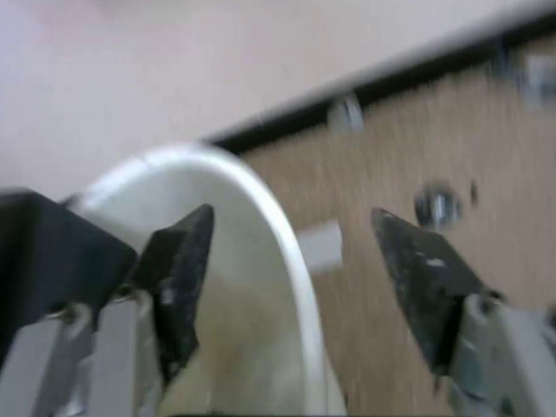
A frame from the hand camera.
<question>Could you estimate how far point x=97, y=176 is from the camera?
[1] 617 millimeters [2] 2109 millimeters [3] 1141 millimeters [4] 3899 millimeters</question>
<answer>1</answer>
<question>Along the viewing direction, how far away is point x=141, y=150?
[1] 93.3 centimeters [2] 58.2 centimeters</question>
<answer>2</answer>
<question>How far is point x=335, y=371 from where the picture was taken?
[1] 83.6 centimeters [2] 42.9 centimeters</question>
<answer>2</answer>
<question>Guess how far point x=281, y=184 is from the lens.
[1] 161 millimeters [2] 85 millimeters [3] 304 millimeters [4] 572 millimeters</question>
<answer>4</answer>
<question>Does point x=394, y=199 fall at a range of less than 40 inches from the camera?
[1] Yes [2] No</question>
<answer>1</answer>
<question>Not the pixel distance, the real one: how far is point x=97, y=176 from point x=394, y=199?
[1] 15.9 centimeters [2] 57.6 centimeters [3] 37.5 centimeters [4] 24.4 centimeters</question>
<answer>2</answer>
